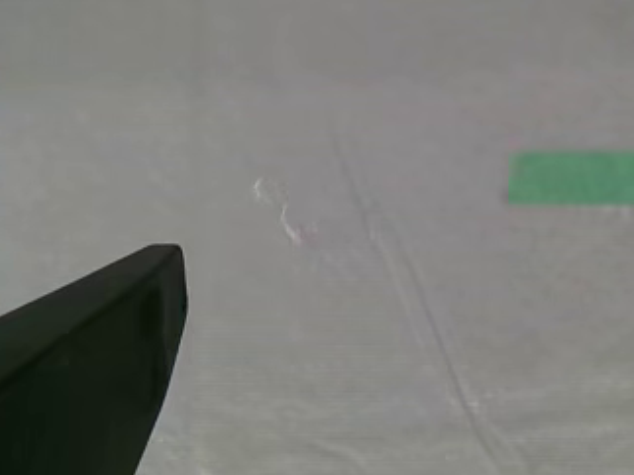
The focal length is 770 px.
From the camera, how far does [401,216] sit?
270 millimetres

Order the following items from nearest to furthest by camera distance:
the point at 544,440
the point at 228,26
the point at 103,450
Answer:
the point at 103,450, the point at 544,440, the point at 228,26

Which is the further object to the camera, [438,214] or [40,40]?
[40,40]

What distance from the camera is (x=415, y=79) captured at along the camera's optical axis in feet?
0.89

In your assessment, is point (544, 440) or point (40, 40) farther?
point (40, 40)

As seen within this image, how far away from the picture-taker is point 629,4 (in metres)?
0.26

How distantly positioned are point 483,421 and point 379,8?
5.89 inches

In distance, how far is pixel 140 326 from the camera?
0.10 m

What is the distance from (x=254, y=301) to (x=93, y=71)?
10.3 centimetres

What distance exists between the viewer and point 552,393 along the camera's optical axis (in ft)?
0.85

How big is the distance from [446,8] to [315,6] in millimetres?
48

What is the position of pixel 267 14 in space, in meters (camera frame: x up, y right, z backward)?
(0.082, -0.018, -0.280)

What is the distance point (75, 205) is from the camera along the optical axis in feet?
0.94

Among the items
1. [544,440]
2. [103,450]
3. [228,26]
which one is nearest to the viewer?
[103,450]

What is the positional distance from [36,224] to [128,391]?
0.687 ft

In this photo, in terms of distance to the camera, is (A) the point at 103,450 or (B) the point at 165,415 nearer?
(A) the point at 103,450

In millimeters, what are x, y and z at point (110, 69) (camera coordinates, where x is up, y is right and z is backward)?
(62, -75, -286)

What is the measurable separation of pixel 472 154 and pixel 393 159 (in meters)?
0.03

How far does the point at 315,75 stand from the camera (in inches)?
10.87

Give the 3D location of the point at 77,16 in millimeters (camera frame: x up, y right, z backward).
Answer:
(83, -89, -289)

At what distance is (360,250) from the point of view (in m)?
0.27

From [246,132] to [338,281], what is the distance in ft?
0.21

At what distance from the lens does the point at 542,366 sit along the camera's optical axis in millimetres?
261
